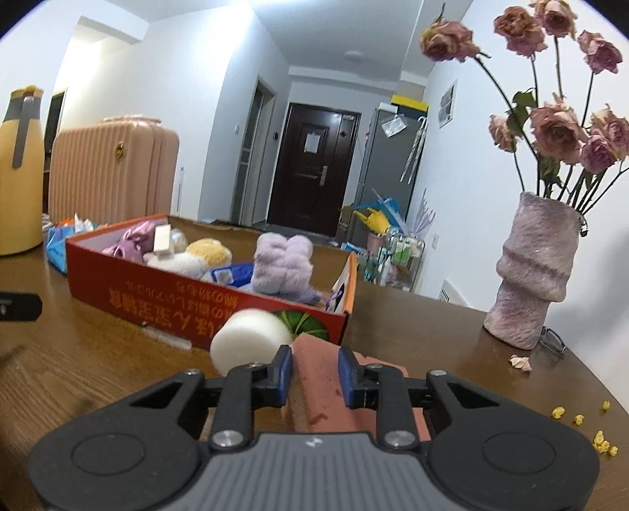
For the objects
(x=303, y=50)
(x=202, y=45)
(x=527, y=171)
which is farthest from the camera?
(x=303, y=50)

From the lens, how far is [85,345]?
0.205 meters

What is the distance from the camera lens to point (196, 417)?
3.16 inches

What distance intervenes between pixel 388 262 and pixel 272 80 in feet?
10.371

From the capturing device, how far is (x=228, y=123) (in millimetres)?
2637

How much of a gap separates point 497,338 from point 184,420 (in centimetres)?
47.9

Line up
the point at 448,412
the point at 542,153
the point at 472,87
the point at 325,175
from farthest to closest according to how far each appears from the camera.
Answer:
1. the point at 325,175
2. the point at 472,87
3. the point at 542,153
4. the point at 448,412

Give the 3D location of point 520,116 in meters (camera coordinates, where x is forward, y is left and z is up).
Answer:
(0.275, -0.279, 0.226)

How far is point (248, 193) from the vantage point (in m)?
3.884

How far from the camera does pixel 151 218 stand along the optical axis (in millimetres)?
410

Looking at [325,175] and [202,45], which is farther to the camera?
[325,175]

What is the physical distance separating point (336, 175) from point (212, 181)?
227.8 centimetres

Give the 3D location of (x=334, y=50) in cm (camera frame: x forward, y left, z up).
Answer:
(292.4, -25.8, 301.8)

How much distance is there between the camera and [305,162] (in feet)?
14.546

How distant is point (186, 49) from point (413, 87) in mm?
2681

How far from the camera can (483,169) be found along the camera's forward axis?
1.091 m

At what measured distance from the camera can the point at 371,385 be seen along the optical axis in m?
0.103

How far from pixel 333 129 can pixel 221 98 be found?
7.598 feet

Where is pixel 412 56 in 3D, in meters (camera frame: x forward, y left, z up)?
(2.392, -1.077, 2.504)

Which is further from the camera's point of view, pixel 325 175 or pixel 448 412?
pixel 325 175

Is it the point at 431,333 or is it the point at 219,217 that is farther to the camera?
the point at 219,217

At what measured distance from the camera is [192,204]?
260.7 centimetres

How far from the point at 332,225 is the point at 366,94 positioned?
2.262 metres
